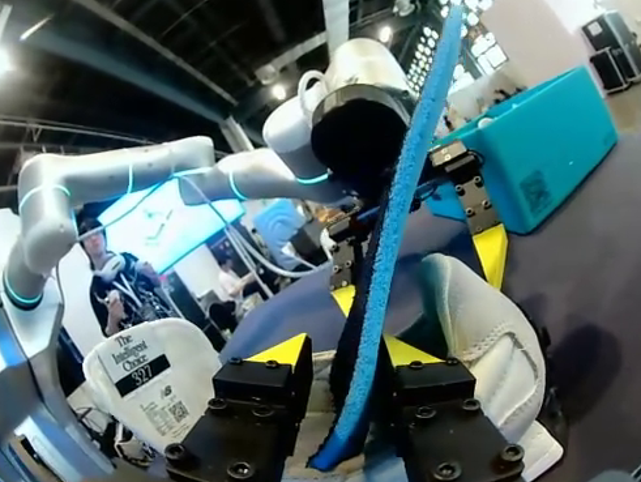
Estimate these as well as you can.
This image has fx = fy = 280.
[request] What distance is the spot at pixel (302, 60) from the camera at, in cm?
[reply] Around 602.6 cm.
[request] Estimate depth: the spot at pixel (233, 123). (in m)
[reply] 6.651 m, roughly.
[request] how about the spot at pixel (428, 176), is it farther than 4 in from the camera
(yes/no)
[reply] yes
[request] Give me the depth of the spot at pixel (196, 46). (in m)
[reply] Close to 4.157 m.
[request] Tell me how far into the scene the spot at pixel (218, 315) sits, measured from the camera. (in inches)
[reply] I'd estimate 129.4 in.
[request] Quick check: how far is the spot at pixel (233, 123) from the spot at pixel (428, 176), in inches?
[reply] I'd say 298.1 in.
